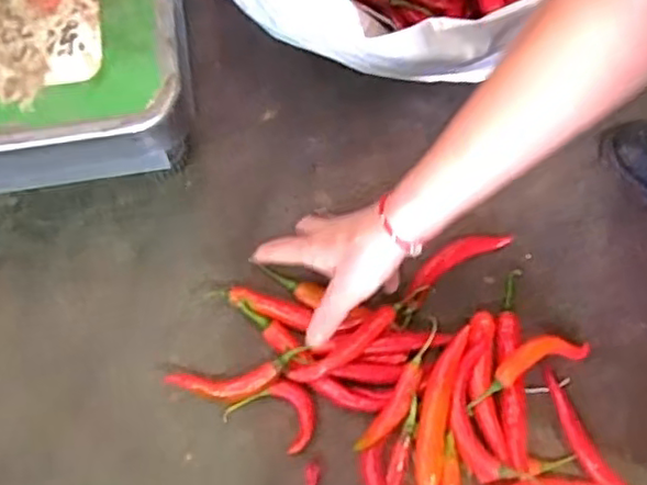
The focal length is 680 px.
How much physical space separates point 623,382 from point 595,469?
84 mm

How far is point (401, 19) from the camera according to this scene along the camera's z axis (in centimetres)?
64.1

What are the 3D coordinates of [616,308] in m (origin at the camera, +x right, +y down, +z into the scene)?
(0.258, 0.059, 0.604)

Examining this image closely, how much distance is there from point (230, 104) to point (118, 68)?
17.5 centimetres

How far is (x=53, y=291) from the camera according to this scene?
606 millimetres

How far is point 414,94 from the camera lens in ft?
2.218

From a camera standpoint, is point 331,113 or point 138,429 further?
point 331,113

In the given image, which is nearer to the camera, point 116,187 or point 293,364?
point 293,364

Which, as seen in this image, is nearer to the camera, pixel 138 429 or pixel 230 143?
pixel 138 429

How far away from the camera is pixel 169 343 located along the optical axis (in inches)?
23.18

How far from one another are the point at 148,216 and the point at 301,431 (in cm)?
24.5

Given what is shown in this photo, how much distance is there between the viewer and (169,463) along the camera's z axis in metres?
0.552

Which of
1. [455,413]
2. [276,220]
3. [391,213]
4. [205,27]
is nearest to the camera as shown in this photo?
[391,213]

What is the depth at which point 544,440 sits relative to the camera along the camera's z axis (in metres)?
0.563

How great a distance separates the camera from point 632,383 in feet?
1.916

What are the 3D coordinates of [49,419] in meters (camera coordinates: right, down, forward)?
(-0.226, 0.146, 0.562)

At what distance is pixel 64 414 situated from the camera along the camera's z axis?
565mm

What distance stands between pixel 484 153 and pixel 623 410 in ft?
0.951

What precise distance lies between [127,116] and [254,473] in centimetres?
29.4

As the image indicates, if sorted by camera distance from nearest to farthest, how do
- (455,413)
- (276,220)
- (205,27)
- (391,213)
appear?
(391,213) < (455,413) < (276,220) < (205,27)

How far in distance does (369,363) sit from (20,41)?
375 mm

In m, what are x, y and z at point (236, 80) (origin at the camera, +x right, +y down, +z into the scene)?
(-0.087, -0.162, 0.684)

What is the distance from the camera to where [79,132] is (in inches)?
19.48
